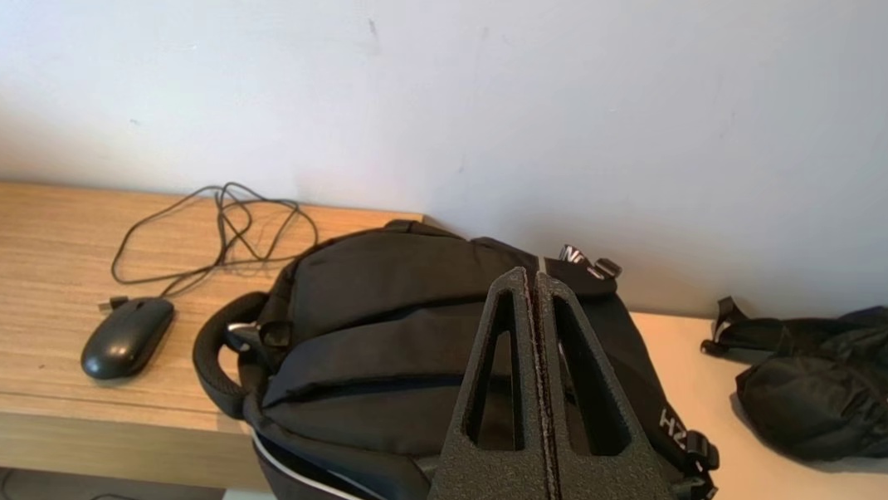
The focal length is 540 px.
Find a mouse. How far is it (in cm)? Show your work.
Position in the image: (128, 337)
Endpoints: (96, 380), (156, 298)
Apparent size = sqrt((156 - 96)^2 + (380 - 298)^2) = 102 px
True size: about 10.8 cm
Distance from the camera = focal length * true size / apparent size = 540 * 10.8 / 102 = 57.2 cm
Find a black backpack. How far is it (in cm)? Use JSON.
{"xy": [420, 349], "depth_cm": 45.5}
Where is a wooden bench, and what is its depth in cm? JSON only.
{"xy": [12, 248], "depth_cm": 72.2}
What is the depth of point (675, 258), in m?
0.776
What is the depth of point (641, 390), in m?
0.532
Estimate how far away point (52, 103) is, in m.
0.702
